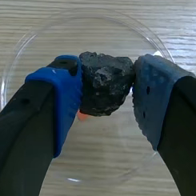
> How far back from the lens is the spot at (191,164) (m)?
Around 0.110 m.
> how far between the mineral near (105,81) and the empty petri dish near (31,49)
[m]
Approximately 0.058 m.
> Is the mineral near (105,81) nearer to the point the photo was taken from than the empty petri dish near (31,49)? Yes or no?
Yes
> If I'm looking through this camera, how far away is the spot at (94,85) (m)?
It's about 0.147 m away.
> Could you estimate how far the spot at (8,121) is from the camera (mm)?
Approximately 92 mm.
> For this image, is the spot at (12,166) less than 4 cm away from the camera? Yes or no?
No
